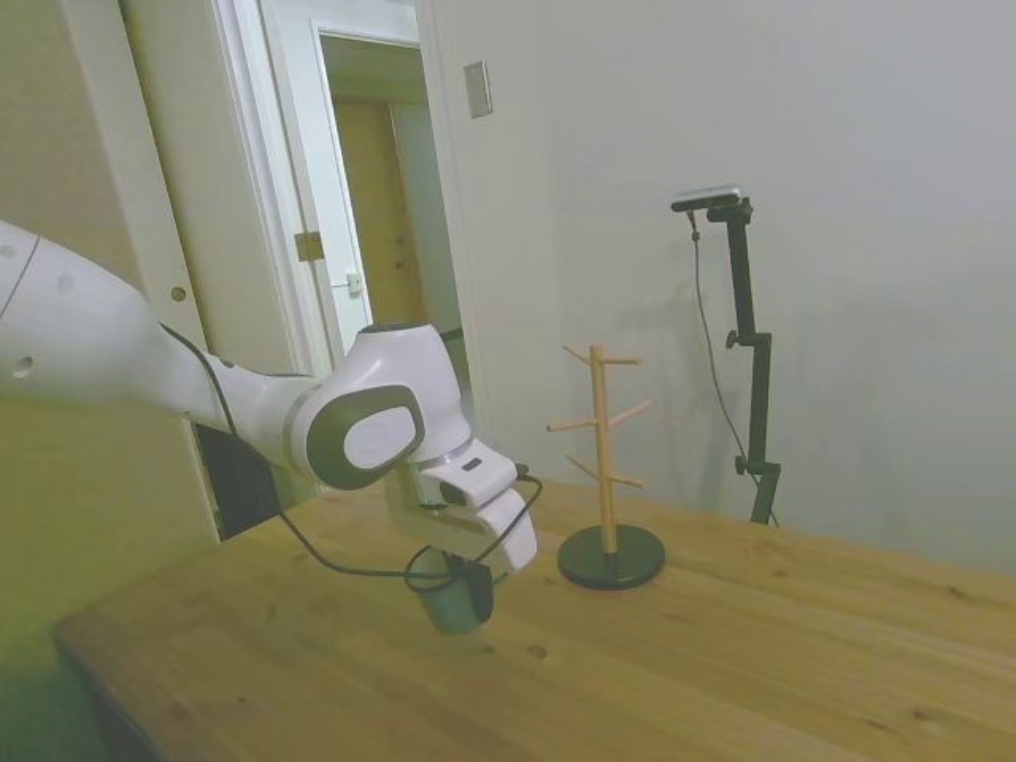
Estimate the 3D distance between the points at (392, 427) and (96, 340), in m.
0.227
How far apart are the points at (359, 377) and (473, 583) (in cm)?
26.9
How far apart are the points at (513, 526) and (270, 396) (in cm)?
26.2
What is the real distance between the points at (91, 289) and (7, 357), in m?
0.061
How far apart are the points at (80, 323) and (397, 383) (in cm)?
24.2
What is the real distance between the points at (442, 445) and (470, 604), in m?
0.209
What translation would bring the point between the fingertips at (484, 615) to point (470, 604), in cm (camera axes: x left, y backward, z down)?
1.5, 1.0, -1.6
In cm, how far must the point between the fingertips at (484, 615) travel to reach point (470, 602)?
2.6
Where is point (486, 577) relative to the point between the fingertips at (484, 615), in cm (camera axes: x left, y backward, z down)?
-0.3, 2.5, -5.1
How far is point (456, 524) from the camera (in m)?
0.632
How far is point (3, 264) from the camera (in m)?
0.359
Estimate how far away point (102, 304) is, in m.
0.397
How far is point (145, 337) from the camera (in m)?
0.434
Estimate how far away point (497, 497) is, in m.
0.593
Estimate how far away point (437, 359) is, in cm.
58.4
